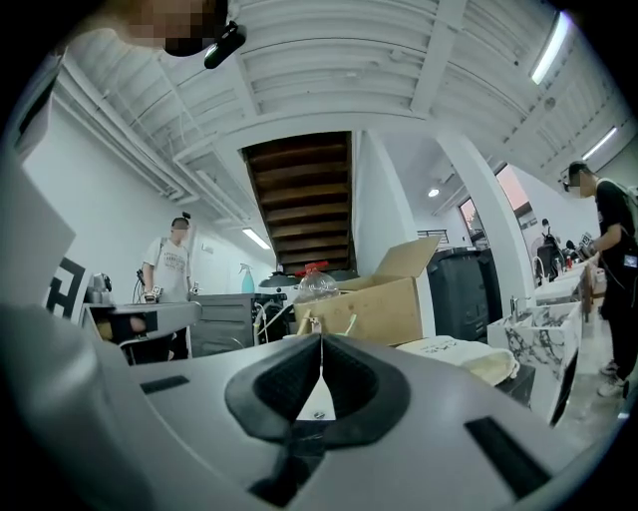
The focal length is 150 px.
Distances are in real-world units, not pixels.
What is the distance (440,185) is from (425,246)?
6.093 m

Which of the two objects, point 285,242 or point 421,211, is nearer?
point 285,242

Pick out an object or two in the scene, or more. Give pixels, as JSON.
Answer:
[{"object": "bag", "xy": [455, 354]}]

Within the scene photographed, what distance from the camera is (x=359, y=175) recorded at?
1.839m

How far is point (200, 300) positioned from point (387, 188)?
1.586 meters

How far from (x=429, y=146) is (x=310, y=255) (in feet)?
14.251

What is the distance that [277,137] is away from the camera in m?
1.252

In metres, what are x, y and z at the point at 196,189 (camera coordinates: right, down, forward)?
(-1.742, -0.984, 1.636)

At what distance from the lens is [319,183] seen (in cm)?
185.2

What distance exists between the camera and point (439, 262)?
36.36 inches

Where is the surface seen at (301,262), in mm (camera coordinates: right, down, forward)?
(-357, 65, 2685)

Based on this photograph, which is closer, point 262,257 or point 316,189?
point 316,189

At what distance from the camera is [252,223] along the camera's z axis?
2.930m

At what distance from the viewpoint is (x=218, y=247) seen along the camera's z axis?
272.4 centimetres

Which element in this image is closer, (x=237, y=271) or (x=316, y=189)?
(x=316, y=189)

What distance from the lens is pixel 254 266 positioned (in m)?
4.112

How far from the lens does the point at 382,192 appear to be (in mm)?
1197

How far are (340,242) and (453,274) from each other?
168.9 cm
